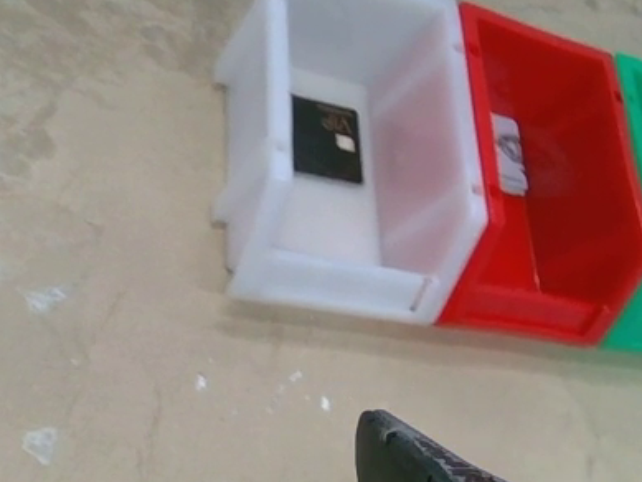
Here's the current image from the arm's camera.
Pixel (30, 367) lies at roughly 0.31 m from the camera.
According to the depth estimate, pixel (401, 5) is 0.42 m from the camera.
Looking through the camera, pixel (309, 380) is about 0.38 m away.
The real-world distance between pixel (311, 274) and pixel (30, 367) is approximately 0.14 m.
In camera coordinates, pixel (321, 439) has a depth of 0.37 m.
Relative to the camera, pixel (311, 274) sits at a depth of 0.35 m.
